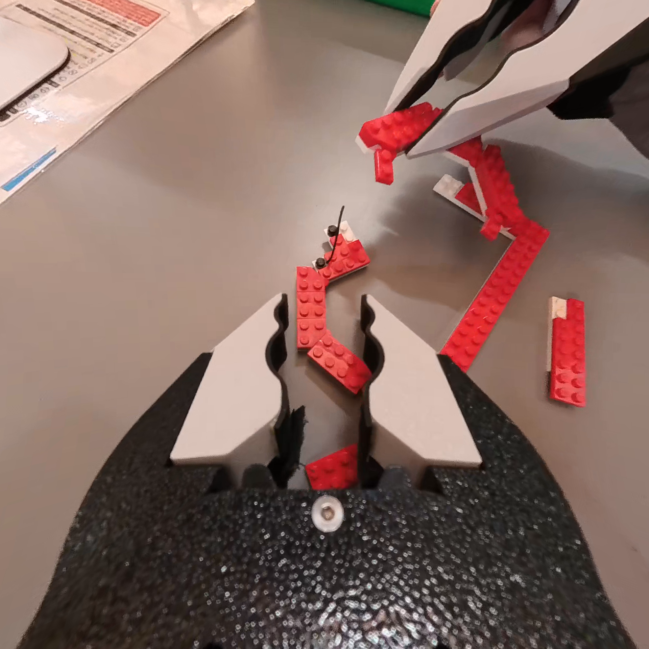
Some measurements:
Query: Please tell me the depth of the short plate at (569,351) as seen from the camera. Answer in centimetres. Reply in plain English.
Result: The short plate at (569,351) appears at a camera distance of 15.5 cm.
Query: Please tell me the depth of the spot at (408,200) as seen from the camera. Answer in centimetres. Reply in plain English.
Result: The spot at (408,200) appears at a camera distance of 19.4 cm.
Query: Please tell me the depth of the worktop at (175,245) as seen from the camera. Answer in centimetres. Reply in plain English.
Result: The worktop at (175,245) appears at a camera distance of 17.3 cm.
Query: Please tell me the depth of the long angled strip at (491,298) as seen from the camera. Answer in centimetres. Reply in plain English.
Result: The long angled strip at (491,298) appears at a camera distance of 16.6 cm.
